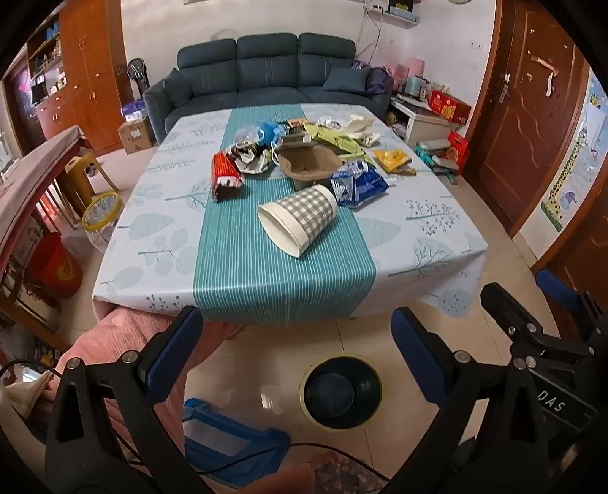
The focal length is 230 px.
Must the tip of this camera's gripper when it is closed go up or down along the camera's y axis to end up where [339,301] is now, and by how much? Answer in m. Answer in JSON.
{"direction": "down", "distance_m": 0.065}

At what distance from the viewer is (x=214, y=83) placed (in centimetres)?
196.5

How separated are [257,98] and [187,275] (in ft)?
6.661

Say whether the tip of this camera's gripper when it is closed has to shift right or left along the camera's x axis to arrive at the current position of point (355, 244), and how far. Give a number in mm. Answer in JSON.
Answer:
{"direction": "right", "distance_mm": 88}

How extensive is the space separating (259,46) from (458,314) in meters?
2.747

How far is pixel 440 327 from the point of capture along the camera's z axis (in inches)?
38.96

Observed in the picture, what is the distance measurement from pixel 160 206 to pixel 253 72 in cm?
235.5

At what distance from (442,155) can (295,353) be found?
7.674ft

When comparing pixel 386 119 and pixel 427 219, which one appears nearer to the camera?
pixel 427 219

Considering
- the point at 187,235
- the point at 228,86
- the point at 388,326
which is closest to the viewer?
the point at 187,235

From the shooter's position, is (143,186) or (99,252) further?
(99,252)

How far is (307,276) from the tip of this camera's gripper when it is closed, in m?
0.183

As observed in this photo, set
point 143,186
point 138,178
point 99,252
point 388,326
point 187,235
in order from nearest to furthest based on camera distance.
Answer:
1. point 187,235
2. point 143,186
3. point 388,326
4. point 99,252
5. point 138,178

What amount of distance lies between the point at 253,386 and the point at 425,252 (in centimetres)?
85.5

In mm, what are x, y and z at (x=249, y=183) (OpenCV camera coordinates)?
(-96, -110, 441)

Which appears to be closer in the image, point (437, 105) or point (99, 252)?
point (99, 252)

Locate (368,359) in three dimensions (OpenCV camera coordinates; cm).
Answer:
(31.2, 53.2, 91.1)

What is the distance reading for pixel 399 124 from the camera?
2119 millimetres

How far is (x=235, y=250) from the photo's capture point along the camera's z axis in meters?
0.337

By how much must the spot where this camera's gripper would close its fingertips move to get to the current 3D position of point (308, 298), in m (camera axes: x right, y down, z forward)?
(0.015, 0.051, 0.203)

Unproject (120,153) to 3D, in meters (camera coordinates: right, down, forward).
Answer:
(-2.199, -1.070, 2.114)

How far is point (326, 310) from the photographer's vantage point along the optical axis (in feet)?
1.250

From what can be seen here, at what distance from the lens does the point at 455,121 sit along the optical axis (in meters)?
1.727

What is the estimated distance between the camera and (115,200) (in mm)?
1089

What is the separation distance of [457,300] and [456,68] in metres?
2.633

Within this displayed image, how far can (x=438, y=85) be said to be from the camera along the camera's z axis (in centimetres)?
182.4

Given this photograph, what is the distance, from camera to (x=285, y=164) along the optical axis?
40.3 cm
